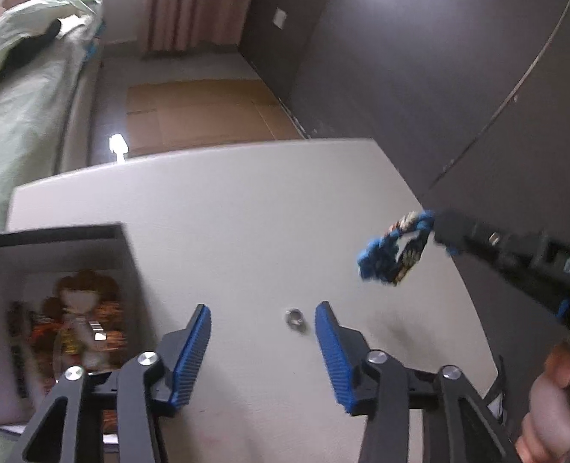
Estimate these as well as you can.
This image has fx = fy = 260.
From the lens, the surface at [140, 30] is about 91.4 cm away.
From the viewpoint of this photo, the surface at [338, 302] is 20.4 cm away.
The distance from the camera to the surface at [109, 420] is 8.7 cm.
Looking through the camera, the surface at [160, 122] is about 86.4 cm away.
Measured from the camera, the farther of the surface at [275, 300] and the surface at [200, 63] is the surface at [200, 63].
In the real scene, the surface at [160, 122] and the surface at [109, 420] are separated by 100.9 cm, point to point.
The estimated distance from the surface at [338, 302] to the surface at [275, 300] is 5.4 cm.
